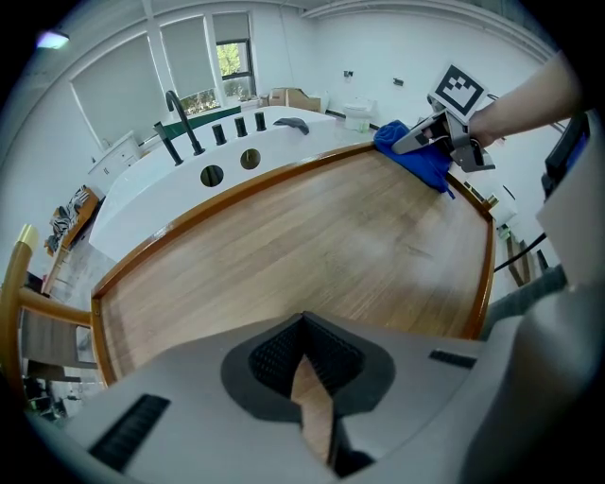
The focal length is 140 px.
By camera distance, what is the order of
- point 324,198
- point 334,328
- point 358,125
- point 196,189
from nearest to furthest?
point 334,328 < point 324,198 < point 196,189 < point 358,125

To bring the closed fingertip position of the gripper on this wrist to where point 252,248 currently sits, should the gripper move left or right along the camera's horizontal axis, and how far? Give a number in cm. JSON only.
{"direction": "left", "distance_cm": 5.5}

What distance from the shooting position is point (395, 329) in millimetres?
100

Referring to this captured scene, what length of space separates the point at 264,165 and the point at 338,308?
78.5 centimetres

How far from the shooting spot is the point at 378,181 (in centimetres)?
18.8

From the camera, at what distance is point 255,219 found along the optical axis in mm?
147

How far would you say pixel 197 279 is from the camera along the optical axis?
0.12 m

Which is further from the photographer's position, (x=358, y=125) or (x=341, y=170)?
(x=358, y=125)

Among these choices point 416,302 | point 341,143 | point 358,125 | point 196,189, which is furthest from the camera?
point 358,125

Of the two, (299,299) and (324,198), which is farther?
(324,198)

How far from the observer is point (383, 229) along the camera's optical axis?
148mm

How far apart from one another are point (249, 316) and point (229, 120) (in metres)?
1.19

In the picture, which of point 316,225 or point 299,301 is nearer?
point 299,301

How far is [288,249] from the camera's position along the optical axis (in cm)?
13.3

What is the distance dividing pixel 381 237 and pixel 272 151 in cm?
74.3

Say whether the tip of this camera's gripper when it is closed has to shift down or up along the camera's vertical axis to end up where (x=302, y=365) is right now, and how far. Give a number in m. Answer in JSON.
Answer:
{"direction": "down", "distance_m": 0.050}

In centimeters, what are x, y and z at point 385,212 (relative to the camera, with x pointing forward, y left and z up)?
(16.0, -10.1, 3.8)

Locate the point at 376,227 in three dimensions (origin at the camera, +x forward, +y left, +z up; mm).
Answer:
(149, -82, 18)

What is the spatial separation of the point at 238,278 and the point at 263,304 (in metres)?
0.03

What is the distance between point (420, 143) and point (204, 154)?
705 millimetres

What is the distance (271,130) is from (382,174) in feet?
2.09

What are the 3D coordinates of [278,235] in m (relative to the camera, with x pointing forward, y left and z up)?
(0.139, 0.024, 0.007)

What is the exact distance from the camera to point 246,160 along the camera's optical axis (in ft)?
2.02

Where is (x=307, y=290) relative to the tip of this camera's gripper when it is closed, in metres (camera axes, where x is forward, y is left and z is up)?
(0.006, 0.004, 0.014)

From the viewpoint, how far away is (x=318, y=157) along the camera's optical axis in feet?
0.61

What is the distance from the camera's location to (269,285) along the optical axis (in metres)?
0.12

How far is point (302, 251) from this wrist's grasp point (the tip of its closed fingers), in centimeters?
5.1
